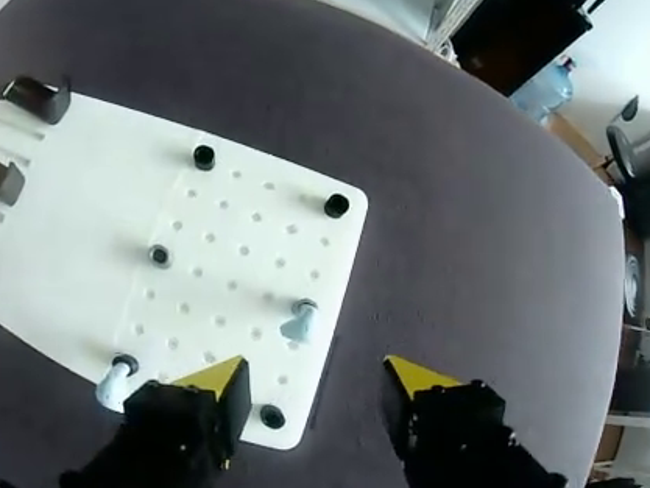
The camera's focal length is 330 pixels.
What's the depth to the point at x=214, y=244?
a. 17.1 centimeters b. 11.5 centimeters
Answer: a
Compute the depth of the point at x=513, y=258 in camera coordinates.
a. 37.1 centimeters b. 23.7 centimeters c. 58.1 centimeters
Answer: b
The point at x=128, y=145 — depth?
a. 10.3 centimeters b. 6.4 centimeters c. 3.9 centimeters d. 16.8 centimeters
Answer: d
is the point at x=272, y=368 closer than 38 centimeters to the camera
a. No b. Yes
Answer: b
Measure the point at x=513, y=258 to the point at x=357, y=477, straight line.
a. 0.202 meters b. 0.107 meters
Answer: a
